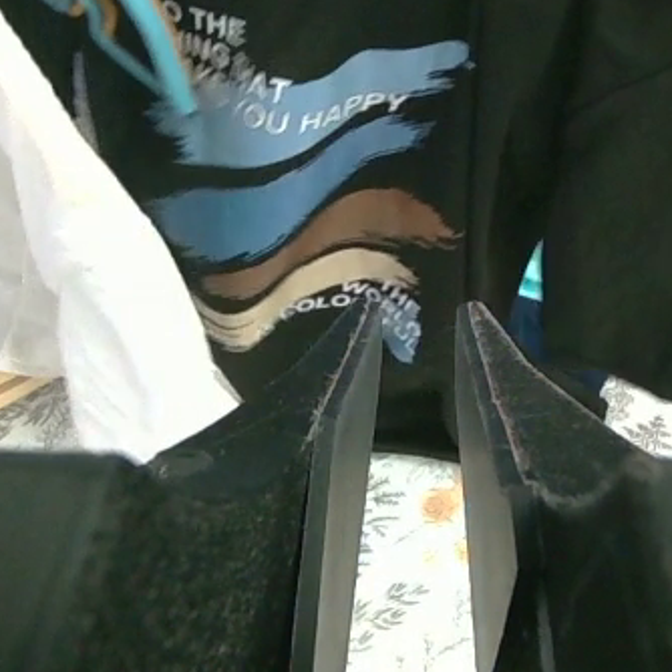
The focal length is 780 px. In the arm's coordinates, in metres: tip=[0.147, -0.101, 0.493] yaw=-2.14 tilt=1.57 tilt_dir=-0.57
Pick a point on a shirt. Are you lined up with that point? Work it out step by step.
Shirt: at (584, 109)
Where the gripper would land if lowered straight down: below the image
Error right in the image ≈ 0.088 m
Error up in the image ≈ 0.188 m
Image right, in the arm's axes = (cos(yaw), sin(yaw)) = (cos(-2.14), sin(-2.14)) = (-0.539, -0.842)
Image up, in the arm's axes = (-sin(yaw), cos(yaw)) = (0.842, -0.539)
Move = error right × image right + error up × image up = 0.088 × (-0.539, -0.842) + 0.188 × (0.842, -0.539) = (0.111, -0.175) m
Goal = tip + move = (0.147, -0.101) + (0.111, -0.175) = (0.258, -0.276) m
Distance to move = √(0.111² + (-0.175)²) = 0.207 m
Lined up (within 0.02 m)? 0.207 ≥ 0.02, so no
